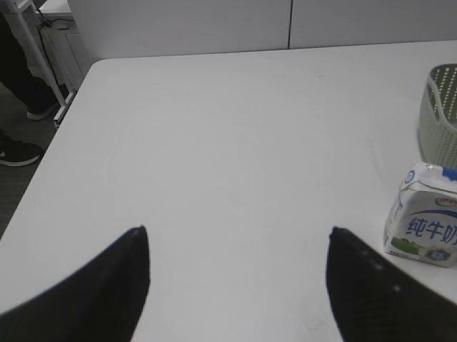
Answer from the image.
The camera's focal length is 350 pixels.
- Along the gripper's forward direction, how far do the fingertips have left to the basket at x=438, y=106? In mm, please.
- Approx. 308 mm
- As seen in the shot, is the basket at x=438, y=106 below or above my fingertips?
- Above
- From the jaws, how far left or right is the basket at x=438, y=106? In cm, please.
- 23.8 cm to the right
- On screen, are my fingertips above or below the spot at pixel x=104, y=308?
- Above
